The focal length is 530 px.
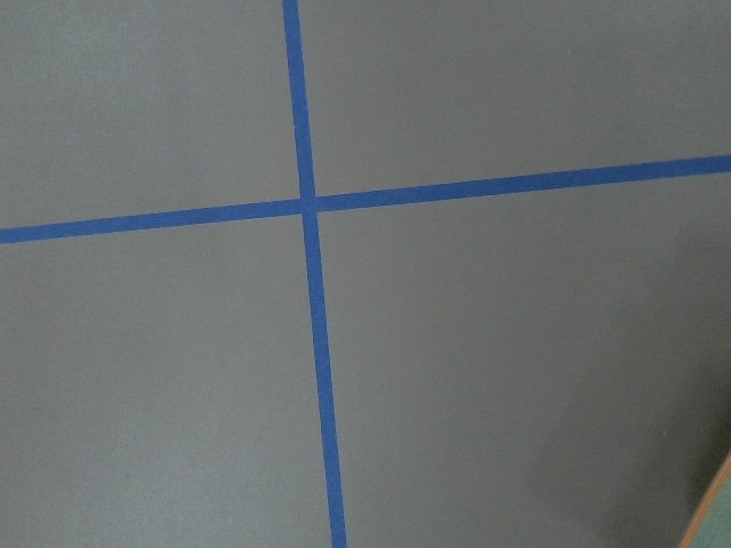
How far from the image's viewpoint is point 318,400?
351 millimetres

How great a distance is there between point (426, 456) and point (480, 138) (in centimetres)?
20.5

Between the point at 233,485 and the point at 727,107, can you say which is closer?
the point at 727,107

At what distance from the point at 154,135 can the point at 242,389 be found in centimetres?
18.0

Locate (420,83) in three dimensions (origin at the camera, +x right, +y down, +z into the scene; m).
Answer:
(0.034, -0.120, 0.331)

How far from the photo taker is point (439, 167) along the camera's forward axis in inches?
13.08

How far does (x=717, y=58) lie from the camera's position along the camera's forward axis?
0.309 meters

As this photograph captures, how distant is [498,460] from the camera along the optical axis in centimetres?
33.9

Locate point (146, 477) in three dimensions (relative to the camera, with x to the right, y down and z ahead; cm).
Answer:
(-15.2, 14.1, 36.9)

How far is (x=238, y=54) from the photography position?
34.4cm

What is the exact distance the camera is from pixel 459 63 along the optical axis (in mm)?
327

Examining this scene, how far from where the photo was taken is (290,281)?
0.348 m

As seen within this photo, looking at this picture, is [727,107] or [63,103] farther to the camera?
[63,103]

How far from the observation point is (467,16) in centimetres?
32.5

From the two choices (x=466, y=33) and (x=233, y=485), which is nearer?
(x=466, y=33)

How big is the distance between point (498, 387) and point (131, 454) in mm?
255

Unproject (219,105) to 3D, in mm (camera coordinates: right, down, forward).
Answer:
(-95, -112, 347)

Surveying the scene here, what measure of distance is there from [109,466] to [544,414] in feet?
0.980

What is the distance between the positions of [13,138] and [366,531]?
0.361 metres

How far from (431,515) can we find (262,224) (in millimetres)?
220

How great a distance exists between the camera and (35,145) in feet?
1.195
